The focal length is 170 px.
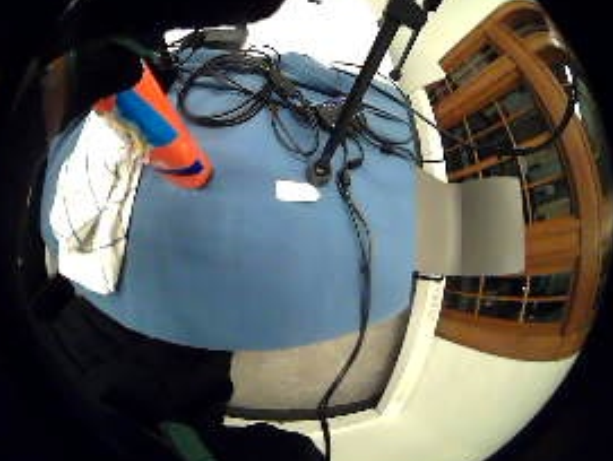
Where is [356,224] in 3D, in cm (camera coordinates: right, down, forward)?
(6.7, -0.7, 22.7)

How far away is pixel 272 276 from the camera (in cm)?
19.9

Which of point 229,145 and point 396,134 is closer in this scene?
point 229,145

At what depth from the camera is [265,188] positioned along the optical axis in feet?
0.668

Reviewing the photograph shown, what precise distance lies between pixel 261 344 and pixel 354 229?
7.61 inches

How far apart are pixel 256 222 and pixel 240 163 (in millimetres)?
78

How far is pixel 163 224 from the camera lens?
0.169 meters

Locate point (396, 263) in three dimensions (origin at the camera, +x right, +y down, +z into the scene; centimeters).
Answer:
(14.2, 5.5, 25.2)

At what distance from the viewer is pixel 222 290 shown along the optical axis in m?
0.183

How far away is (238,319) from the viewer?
186mm

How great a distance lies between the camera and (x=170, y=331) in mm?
162

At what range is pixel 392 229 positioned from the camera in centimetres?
25.2

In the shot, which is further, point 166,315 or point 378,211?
point 378,211

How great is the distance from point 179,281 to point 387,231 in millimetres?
292

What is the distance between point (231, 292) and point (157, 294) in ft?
0.331

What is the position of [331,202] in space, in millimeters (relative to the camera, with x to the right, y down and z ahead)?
(33, -37, 223)

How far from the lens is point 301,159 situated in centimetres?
21.6

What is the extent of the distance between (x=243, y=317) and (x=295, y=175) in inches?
7.46

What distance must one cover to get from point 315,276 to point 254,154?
174 mm

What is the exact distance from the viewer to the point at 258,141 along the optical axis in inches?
7.94
